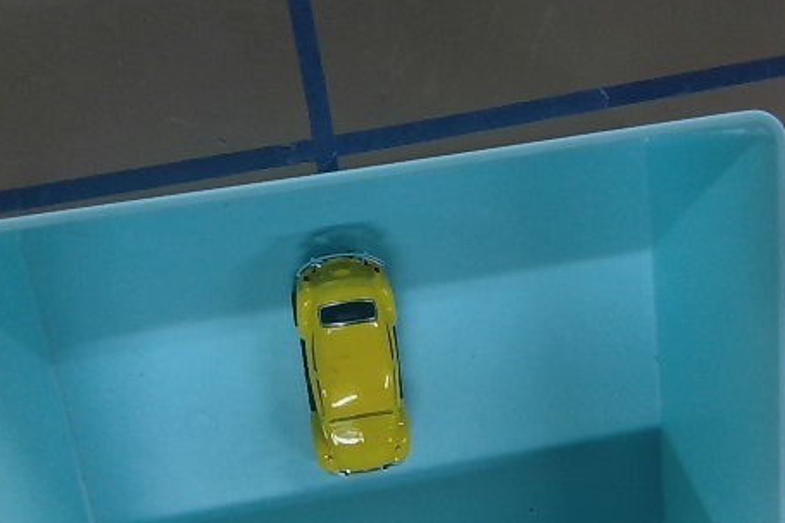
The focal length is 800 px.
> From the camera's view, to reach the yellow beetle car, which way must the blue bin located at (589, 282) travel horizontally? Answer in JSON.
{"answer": "left"}
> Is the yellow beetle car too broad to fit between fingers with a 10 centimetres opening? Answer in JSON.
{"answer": false}
